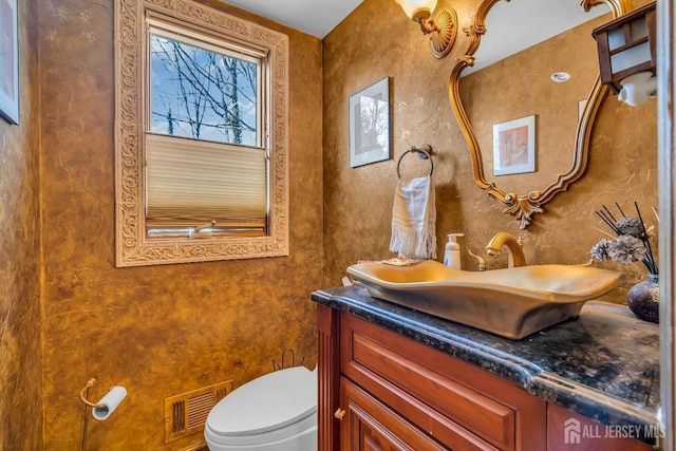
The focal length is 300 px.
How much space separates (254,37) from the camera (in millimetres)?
1688

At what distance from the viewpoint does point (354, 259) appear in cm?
166

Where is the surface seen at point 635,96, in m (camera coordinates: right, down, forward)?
(0.67, -0.29, 0.67)

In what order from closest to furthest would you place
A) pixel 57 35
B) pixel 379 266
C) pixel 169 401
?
pixel 379 266 < pixel 57 35 < pixel 169 401

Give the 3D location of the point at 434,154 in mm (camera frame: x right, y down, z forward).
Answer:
(395, -289, 1211)

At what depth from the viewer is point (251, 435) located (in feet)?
3.50

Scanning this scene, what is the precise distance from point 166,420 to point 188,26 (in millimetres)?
2001

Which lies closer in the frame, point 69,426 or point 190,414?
point 69,426

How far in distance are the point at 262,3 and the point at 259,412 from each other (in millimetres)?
1994

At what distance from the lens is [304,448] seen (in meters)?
1.15

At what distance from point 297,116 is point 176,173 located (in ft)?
2.54

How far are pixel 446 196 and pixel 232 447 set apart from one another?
1.21 meters

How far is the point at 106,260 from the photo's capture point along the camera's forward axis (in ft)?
4.44

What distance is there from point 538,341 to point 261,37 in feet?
6.30

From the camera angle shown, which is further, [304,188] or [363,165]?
[304,188]

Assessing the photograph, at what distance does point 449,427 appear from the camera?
57 cm

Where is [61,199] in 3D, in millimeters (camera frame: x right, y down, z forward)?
(-1178, -113, 1265)

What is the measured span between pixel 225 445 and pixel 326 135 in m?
1.62

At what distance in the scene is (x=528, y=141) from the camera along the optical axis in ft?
3.06

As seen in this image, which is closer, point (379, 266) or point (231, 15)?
point (379, 266)

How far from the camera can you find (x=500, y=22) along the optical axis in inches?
39.2

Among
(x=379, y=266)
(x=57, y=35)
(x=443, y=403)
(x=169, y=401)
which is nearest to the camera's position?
(x=443, y=403)

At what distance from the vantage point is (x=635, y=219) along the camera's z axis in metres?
0.67
